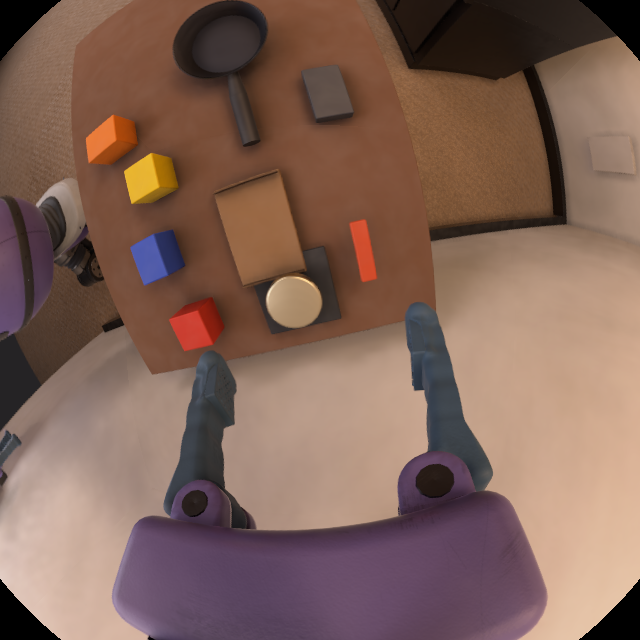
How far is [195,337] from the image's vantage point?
291mm

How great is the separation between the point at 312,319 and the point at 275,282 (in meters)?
0.061

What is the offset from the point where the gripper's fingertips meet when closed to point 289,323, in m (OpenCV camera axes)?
(-0.033, -0.012, 0.159)

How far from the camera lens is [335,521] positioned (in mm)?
165

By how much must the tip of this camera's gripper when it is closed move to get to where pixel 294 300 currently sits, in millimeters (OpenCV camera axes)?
(-26, -38, 146)

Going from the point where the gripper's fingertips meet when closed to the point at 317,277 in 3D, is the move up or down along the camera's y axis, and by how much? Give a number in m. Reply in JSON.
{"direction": "up", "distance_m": 0.069}

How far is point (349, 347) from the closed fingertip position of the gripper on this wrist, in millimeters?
283

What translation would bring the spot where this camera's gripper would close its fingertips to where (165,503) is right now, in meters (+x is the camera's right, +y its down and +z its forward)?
(-0.045, 0.042, -0.083)

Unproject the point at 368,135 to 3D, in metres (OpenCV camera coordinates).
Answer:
(0.058, -0.221, 0.237)

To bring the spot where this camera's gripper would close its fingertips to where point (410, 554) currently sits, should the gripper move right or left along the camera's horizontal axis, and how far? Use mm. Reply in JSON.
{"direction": "right", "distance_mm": 17}

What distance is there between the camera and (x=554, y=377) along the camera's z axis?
0.210m

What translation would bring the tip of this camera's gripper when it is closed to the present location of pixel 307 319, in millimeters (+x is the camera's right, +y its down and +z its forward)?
(-11, -17, 157)

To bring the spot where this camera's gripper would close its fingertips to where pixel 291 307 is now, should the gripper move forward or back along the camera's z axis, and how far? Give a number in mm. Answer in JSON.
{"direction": "forward", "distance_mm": 150}

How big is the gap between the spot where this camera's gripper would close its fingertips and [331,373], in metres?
0.236

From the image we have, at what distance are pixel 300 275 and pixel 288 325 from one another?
62mm

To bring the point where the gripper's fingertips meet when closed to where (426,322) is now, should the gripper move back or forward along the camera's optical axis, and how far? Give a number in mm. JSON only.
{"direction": "back", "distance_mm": 26}

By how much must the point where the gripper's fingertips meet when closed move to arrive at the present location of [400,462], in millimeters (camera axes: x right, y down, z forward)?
(81, 122, 69)

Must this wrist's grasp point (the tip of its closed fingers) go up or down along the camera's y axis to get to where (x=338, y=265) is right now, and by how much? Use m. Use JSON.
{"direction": "up", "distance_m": 0.085}

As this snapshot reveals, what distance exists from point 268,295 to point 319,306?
0.060 metres

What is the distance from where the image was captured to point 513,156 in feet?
2.738
